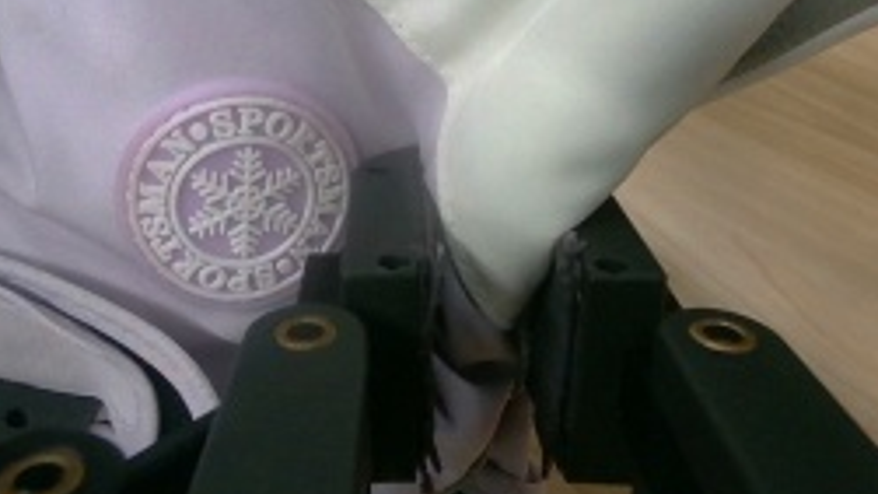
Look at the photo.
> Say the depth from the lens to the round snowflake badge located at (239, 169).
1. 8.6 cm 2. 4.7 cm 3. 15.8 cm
1. 8.6 cm
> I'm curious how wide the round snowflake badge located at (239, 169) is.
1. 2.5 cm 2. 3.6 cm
1. 2.5 cm
